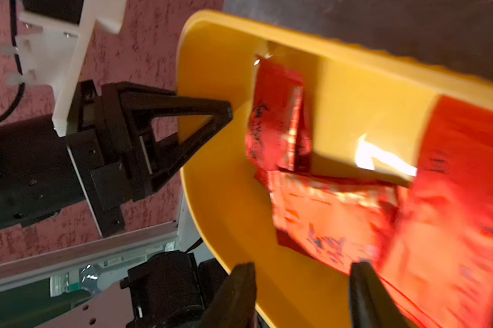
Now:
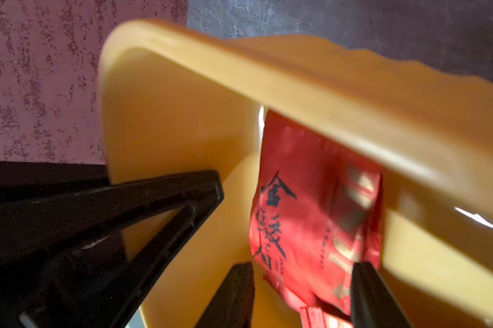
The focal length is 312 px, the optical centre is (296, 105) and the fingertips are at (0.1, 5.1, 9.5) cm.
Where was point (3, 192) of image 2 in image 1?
[131, 91]
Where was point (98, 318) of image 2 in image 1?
[164, 161]
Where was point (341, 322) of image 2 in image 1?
[287, 174]
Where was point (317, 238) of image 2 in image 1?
[277, 130]
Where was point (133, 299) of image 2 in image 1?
[181, 158]
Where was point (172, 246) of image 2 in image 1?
[203, 137]
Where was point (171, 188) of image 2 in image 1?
[208, 103]
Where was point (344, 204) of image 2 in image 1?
[290, 106]
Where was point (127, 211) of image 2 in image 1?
[186, 106]
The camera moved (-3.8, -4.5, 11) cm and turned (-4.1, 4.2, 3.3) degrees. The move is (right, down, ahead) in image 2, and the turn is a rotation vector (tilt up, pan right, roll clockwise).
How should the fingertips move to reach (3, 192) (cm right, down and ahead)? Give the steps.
Match in image 1: (131, 91)
Lens distortion: small
Without the rotation = (131, 91) rotated by (4.1, -4.2, -3.3) degrees = (98, 78)
Parallax in y = 78 − 192 = -114 px
Pixels from centre = 78 − 105 = -27 px
Depth = (focal length × move down − pixels from centre × move ahead) ÷ parallax = (312 × (-4.5) − (-27) × 11) ÷ (-114) = (-1404 − (-297)) ÷ (-114) = -1107 ÷ (-114) = 9.7 cm
Right of the camera ≈ -9.1 cm
Down from the camera ≈ 2.5 cm
Offset = (right, down, depth) − fingertips = (-9.1, 2.5, 9.7) − (0.1, 5.1, 9.5) = (-9.2, -2.6, 0.2) cm
Between the fingers? no
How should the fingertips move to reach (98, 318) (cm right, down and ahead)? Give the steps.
Match in image 1: (164, 161)
Lens distortion: small
Without the rotation = (164, 161) rotated by (4.1, -4.2, -3.3) degrees = (141, 148)
Parallax in y = 148 − 318 = -170 px
Pixels from centre = 148 − 105 = 43 px
Depth = (focal length × move down − pixels from centre × move ahead) ÷ parallax = (312 × (-4.5) − 43 × 11) ÷ (-170) = (-1404 − 473) ÷ (-170) = -1877 ÷ (-170) = 11.0 cm
Right of the camera ≈ -7.0 cm
Down from the camera ≈ 7.0 cm
Offset = (right, down, depth) − fingertips = (-7.0, 7.0, 11.0) − (0.1, 5.1, 9.5) = (-7.1, 1.9, 1.5) cm
Between the fingers? no
